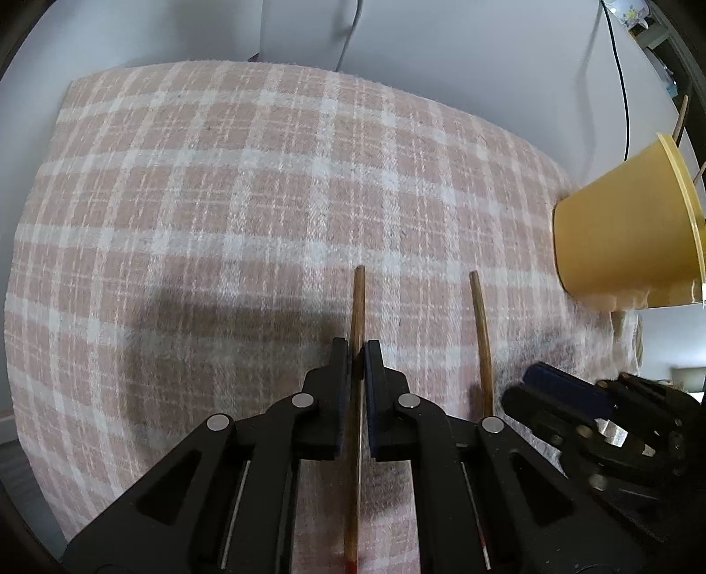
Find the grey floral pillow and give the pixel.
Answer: The camera can't see the grey floral pillow from here.
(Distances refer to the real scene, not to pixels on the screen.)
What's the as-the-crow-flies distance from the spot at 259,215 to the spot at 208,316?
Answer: 2.0 inches
